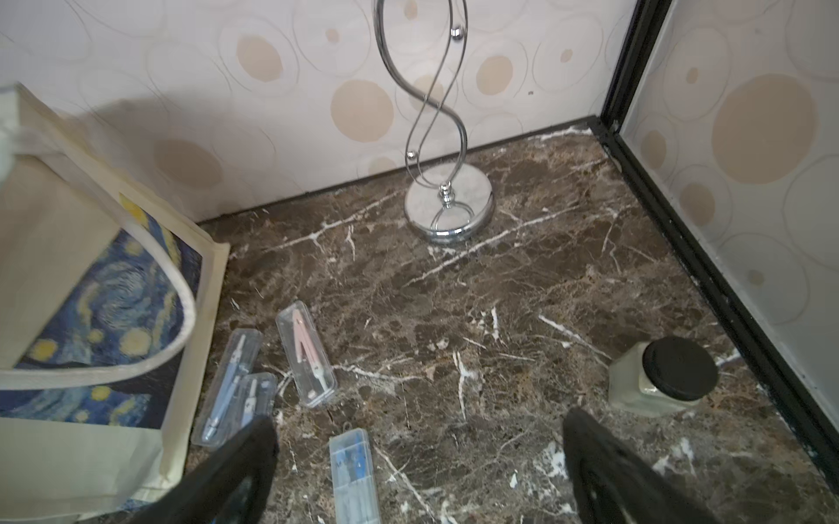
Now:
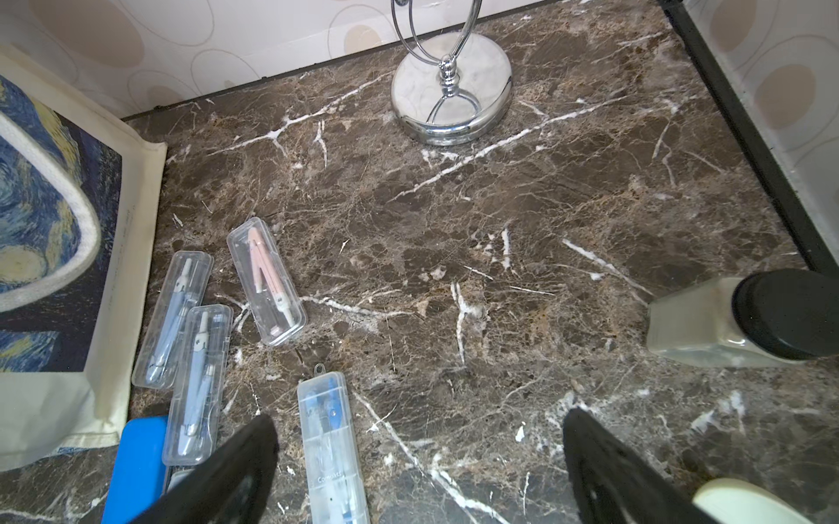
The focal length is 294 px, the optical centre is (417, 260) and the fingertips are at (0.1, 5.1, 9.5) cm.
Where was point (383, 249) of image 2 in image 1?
[398, 324]
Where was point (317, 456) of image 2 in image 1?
[345, 503]
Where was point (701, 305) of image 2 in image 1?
[631, 364]
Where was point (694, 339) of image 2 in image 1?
[630, 391]
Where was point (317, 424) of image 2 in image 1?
[345, 474]
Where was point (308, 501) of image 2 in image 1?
out of view
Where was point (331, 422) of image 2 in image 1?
[357, 472]
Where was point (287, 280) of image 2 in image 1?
[322, 352]
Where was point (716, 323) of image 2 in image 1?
[638, 376]
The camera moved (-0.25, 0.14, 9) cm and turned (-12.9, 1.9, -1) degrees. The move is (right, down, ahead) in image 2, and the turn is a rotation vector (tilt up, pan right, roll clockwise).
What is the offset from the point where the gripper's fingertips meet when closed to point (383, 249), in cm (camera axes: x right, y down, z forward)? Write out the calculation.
Same point in image 1: (398, 324)
Lens distortion: small
Corrected for the turn = (398, 324) rotated by (12.9, -1.9, 1) degrees = (388, 256)
Shift in y = 256 - 249 = 7 px, too small to triangulate
Estimated depth ≈ 31.4 cm
Right of the camera = (x - centre x) · depth / focal length = (383 - 417) · 31.4 / 294 = -3.6 cm
Down from the camera = (y - centre y) · depth / focal length = (249 - 260) · 31.4 / 294 = -1.2 cm
From the fingertips = (right, down, depth) - fingertips = (-3.6, -1.2, 31.4) - (0.1, 5.1, 9.5) = (-3.7, -6.3, 21.9) cm
If I closed now, would that point be between the fingertips? no
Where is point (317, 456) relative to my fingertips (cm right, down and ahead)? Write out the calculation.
Same point in image 1: (345, 503)
Lens distortion: small, but non-square pixels can throw off triangulation
Estimated depth ≈ 24.9 cm
Right of the camera ≈ -8.5 cm
Down from the camera ≈ 15.5 cm
From the fingertips = (right, down, depth) - fingertips = (-8.5, 15.5, 24.9) - (0.1, 5.1, 9.5) = (-8.6, 10.4, 15.4) cm
If I closed now, would that point be between the fingertips? no
